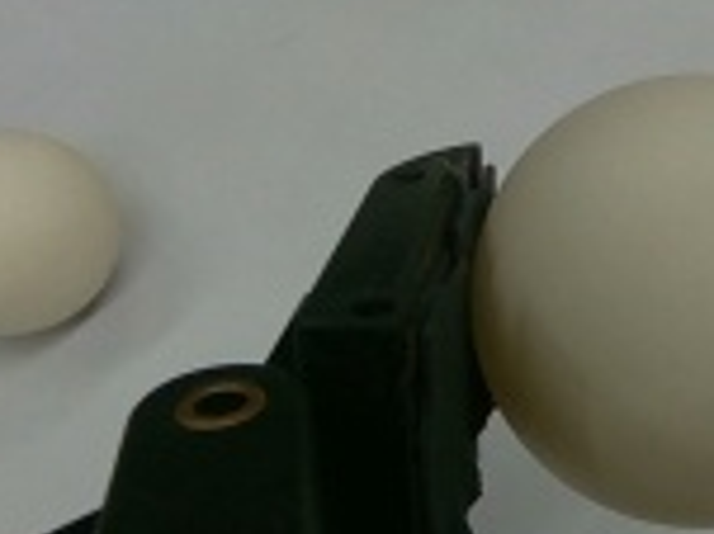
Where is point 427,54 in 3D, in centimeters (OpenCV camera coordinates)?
(1.8, -5.2, 25.0)

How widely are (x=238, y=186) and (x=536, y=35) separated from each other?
7.9cm

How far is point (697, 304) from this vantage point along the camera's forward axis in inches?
2.75

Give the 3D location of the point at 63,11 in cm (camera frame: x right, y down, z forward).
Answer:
(-7.2, -6.5, 27.9)

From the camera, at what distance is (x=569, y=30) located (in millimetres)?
245

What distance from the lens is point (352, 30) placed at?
0.258 m

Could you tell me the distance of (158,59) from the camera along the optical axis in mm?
265

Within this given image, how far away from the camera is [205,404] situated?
7.7cm

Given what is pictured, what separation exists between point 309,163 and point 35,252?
61 mm

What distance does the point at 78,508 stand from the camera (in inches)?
8.21

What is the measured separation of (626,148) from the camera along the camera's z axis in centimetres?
7.5

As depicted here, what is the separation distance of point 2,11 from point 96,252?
0.328 feet

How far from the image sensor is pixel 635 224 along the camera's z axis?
0.072 m

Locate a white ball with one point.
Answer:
(692, 295)

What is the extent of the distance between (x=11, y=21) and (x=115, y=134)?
5.1 centimetres
